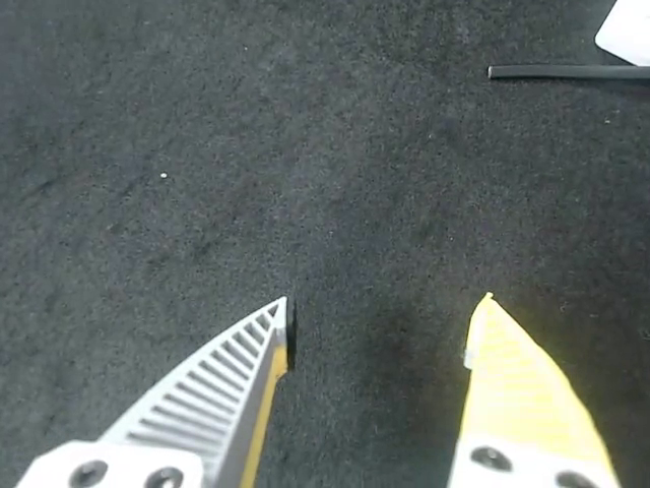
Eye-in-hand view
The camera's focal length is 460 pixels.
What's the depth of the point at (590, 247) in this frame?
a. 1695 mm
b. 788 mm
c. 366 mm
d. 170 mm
d
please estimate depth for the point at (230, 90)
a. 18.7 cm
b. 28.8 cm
a
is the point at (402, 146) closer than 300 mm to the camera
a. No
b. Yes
b
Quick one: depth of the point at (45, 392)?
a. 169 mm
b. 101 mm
a
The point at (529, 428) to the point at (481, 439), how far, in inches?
0.4 in.
